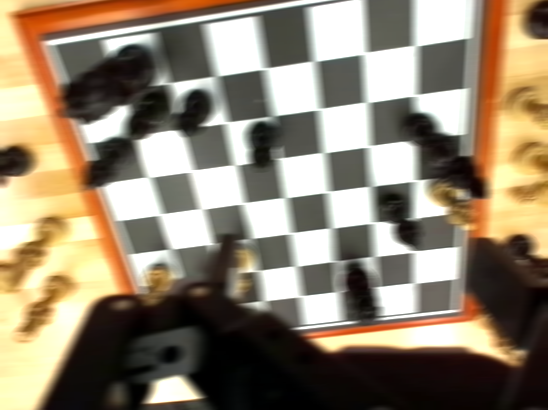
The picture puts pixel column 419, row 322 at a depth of 46.4 centimeters.
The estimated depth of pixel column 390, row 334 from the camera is 48.3 centimeters.
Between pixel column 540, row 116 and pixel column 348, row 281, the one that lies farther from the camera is pixel column 348, row 281.
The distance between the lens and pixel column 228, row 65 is 33.3 centimeters.
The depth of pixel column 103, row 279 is 45.7 centimeters.
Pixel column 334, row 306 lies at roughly 45.0 centimeters from the camera.
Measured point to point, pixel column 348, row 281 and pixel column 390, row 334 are 12.6 centimeters apart.
